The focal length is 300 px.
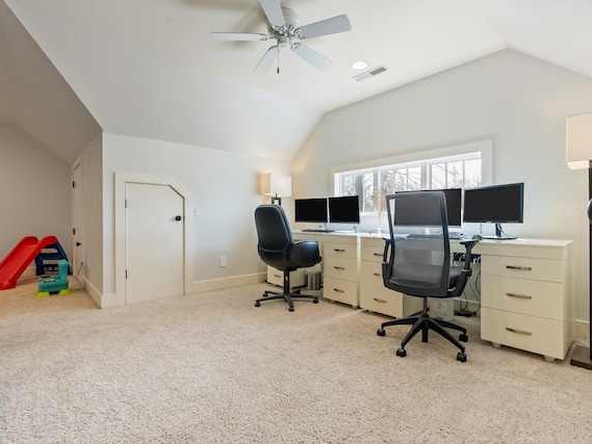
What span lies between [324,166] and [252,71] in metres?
1.74

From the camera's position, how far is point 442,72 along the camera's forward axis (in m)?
3.13

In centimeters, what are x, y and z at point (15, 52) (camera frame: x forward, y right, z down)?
(290, -264, -160)

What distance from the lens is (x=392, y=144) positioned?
361 centimetres

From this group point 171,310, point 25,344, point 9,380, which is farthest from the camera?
point 171,310

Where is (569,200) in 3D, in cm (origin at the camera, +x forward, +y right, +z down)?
(236, 226, -18)

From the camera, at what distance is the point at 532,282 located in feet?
6.62

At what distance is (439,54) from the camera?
2.82 metres

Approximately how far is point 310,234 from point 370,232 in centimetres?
77

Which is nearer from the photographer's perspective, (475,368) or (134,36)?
(475,368)

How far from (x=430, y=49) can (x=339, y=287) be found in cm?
255

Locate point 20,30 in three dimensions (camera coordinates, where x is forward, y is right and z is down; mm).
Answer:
(2514, -2251, -1566)

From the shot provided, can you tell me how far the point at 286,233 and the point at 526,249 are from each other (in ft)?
6.78

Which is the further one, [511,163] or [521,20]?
[511,163]

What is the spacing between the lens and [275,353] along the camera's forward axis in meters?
2.13

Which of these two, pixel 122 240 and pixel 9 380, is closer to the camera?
pixel 9 380

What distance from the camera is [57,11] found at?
239 cm

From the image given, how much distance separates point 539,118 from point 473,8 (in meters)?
1.10

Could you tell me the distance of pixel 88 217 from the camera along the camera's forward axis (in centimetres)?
404

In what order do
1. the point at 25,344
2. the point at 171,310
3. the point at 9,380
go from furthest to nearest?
the point at 171,310 → the point at 25,344 → the point at 9,380

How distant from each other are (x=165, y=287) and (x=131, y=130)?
189cm

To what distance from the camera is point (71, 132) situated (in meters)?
4.00

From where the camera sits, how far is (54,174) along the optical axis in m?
5.53
